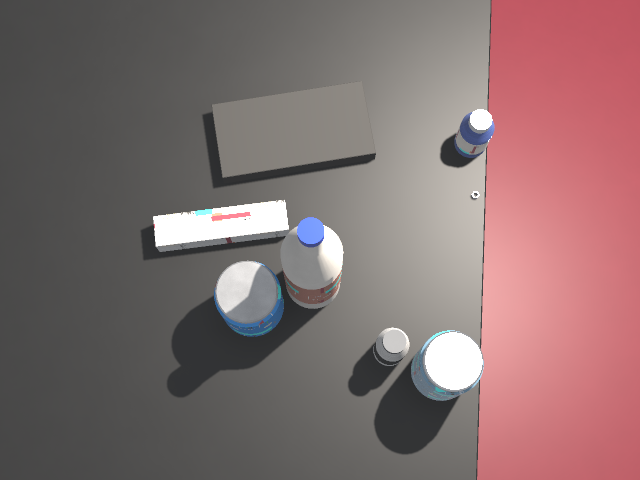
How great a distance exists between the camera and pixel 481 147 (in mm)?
1319

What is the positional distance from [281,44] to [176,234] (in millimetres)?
332

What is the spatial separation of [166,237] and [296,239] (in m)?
0.27

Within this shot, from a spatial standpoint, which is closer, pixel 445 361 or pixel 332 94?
pixel 445 361

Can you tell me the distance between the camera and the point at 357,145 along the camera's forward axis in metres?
1.33

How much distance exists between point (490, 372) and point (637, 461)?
1.207 feet

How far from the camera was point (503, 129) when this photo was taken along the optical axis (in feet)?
7.33

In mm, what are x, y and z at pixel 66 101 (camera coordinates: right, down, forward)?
(-371, -202, 1380)

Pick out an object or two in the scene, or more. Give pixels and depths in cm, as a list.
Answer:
- box (293, 132): 133.8 cm

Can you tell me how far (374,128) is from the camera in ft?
4.49

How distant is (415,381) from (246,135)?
16.38 inches

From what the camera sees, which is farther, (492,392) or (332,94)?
(492,392)

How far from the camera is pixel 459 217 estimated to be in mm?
1339

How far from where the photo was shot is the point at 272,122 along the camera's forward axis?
4.401ft

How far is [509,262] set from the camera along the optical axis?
7.092 feet

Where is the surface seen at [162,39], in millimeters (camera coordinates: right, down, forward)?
(-234, -298, 1402)

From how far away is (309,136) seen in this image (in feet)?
4.38

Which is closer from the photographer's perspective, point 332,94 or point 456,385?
point 456,385
